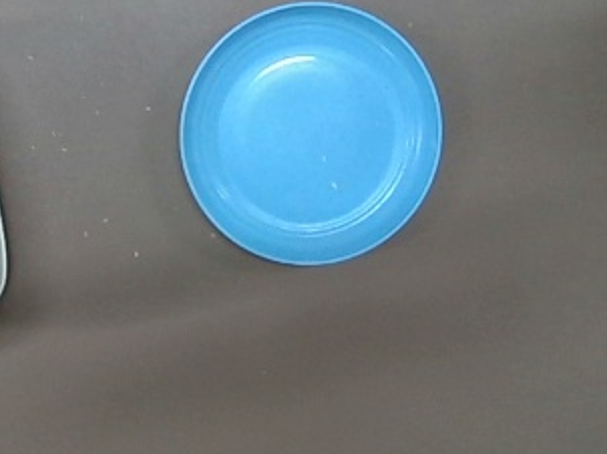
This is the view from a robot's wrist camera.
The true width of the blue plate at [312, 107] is 0.200 metres.
